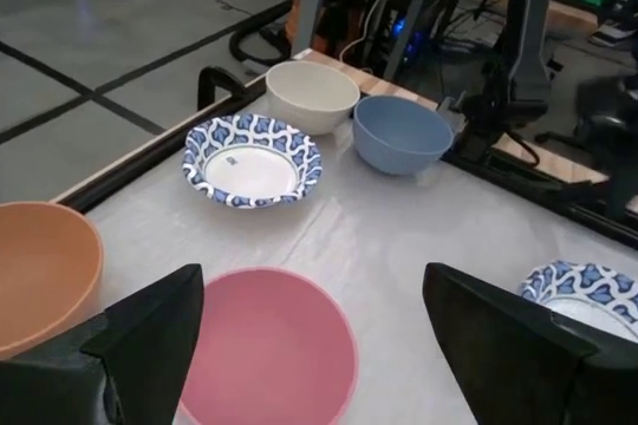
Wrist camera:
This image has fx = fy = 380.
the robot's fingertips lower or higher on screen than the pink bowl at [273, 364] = higher
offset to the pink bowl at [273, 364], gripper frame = 1.6 centimeters to the left, 19.1 centimeters down and 18.3 centimeters forward
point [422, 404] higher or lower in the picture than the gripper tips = lower
